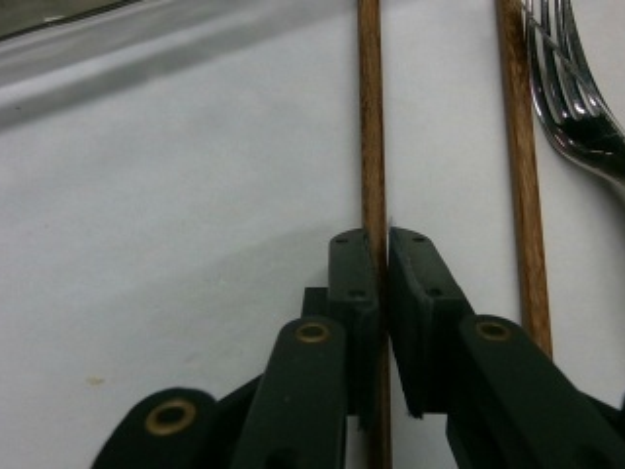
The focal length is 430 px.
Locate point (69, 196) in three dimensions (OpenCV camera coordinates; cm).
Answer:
(-6.3, -1.0, 11.4)

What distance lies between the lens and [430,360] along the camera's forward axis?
0.071 meters

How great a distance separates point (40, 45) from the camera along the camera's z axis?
0.124 meters

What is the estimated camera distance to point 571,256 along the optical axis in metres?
0.116

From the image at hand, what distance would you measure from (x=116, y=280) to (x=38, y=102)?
0.180 ft

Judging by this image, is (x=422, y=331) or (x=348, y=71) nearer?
(x=422, y=331)

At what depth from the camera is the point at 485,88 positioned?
129mm

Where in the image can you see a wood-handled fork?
(602, 126)

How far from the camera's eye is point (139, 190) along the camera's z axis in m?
0.115

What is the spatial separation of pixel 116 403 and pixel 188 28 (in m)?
0.104

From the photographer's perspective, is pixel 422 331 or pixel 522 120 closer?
pixel 422 331

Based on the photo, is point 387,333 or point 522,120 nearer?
point 387,333

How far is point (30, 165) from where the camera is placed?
0.115m

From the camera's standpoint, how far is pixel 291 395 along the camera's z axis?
0.182 feet

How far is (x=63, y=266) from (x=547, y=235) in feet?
0.425

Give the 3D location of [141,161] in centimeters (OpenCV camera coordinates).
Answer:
(-4.6, -2.0, 11.7)

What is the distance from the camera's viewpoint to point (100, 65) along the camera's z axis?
4.87 inches

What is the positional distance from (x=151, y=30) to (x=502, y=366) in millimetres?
128
